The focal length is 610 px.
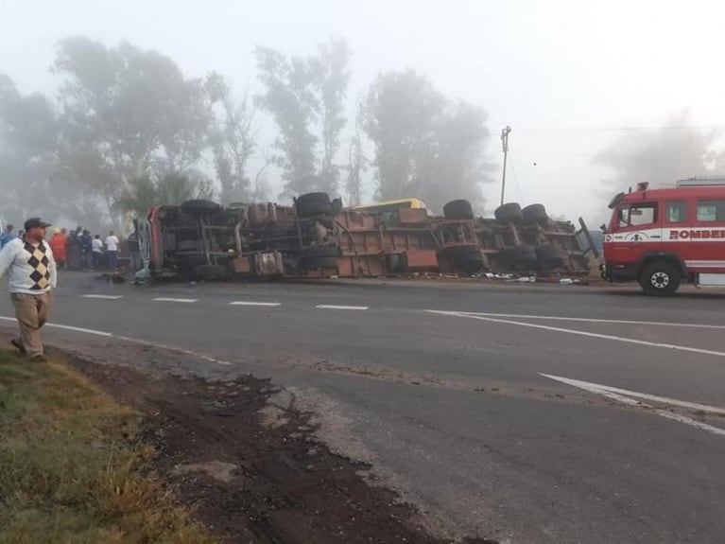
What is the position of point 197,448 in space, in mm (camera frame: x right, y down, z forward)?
(-1226, 1310, 4516)

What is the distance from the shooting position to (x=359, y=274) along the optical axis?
19.3 meters

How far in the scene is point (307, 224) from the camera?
61.4 ft

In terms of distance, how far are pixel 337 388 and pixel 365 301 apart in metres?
6.92

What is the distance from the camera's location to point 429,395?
6.05m

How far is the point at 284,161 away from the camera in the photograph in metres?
55.4

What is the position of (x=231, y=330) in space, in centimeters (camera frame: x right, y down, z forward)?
(-209, 93, 970)

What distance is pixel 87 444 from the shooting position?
14.0 ft

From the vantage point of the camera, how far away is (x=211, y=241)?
1817 cm

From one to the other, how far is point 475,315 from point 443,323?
3.47 ft

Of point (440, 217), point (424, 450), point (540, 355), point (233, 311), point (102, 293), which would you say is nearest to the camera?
point (424, 450)

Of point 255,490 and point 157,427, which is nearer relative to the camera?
point 255,490

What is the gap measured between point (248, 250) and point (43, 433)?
14492 millimetres

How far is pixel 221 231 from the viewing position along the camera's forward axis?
1828cm

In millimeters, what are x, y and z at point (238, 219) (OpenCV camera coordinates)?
(-3755, -1577, 18484)

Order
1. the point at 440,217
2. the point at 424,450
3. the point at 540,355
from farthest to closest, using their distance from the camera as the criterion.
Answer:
the point at 440,217 → the point at 540,355 → the point at 424,450

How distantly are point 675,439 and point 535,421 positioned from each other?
108 centimetres

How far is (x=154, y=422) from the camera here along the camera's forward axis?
198 inches

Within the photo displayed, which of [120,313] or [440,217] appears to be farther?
[440,217]

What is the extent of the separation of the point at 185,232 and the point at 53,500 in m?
15.2

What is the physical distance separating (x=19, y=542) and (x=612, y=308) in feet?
37.6

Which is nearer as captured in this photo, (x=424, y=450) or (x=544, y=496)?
(x=544, y=496)

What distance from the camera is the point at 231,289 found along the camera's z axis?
1600 cm
